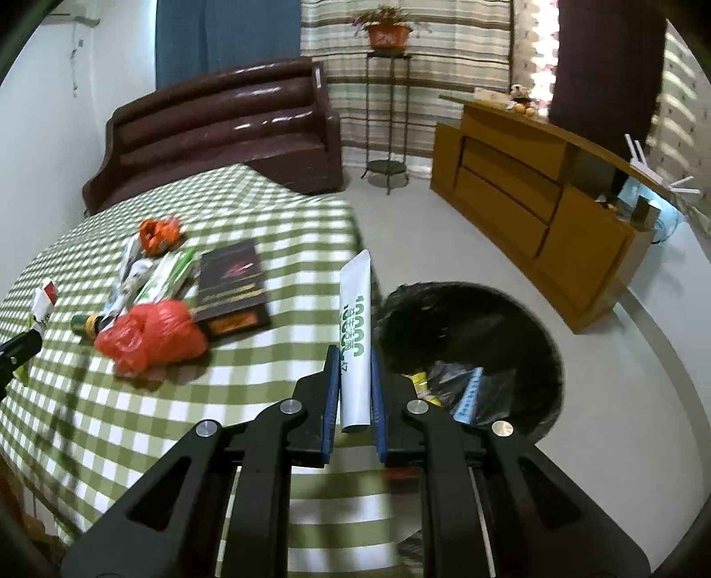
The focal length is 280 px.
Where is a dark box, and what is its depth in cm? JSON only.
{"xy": [230, 287], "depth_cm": 18.5}
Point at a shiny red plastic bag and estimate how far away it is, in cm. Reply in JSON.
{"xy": [156, 334], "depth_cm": 13.7}
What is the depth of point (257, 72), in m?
1.48
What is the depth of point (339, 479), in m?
0.11
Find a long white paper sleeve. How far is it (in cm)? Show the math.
Location: (354, 311)
Edge pixels: (340, 341), (370, 341)
Apparent span = 370 − 340 = 30 px
Real span ≈ 1.4 cm
Distance = focal length × real span ÷ apparent span = 280 × 1.4 ÷ 30 = 13.1 cm
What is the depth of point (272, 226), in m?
0.28
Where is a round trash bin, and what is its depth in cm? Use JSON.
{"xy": [433, 328], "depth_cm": 34.9}
